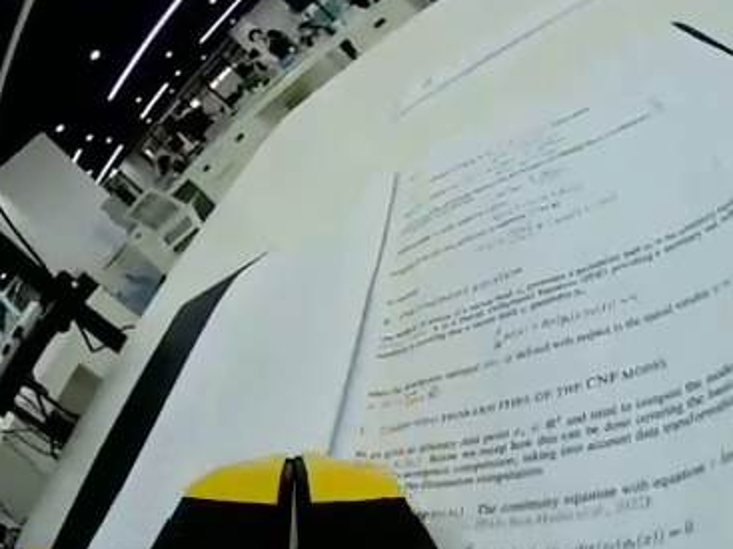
Please compute the straight-line distance between the spot at pixel (x=78, y=218) and the spot at pixel (x=384, y=392). (Unit: m) A rough figure will do.
Just about 4.6m.
From the camera, how far is the spot at pixel (x=286, y=326)? (Unit: m) A rough figure will do.
0.2m or so.
Could you estimate how far the spot at pixel (x=212, y=86) is from the camera? (Unit: m) A rough figure will do.
4.9m.
I want to know how far the spot at pixel (x=78, y=366) is from the spot at pixel (x=212, y=86). (Unit: m) A rough figure will do.
It's about 4.5m.
does the spot at pixel (x=78, y=218) exceed 6m in distance from the camera
No.
Is the gap between the camera and the spot at pixel (x=70, y=210) smaller than 7m?
Yes.
